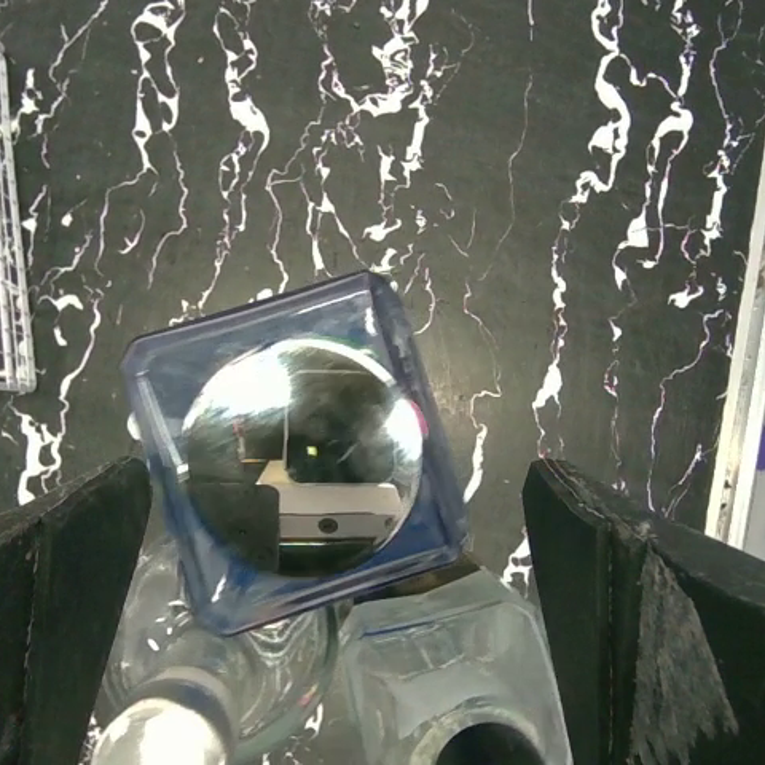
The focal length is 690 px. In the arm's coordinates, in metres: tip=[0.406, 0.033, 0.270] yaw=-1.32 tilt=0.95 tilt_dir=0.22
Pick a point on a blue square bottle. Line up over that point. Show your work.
Blue square bottle: at (286, 413)
Spot straight below the gripper: (337, 471)
Gap right in the picture ≈ -0.010 m
Gap up in the picture ≈ 0.011 m
Picture right, in the arm's axes = (cos(yaw), sin(yaw)) = (cos(-1.32), sin(-1.32)) = (0.248, -0.969)
Picture up, in the arm's axes = (-sin(yaw), cos(yaw)) = (0.969, 0.248)
Move = gap right × picture right + gap up × picture up = -0.010 × (0.248, -0.969) + 0.011 × (0.969, 0.248) = (0.008, 0.012) m
New position = tip + move = (0.406, 0.033) + (0.008, 0.012) = (0.414, 0.045) m
Distance to move = √(0.008² + 0.012²) = 0.014 m
Lined up before the move (within 0.02 m)? 0.014 < 0.02, so yes
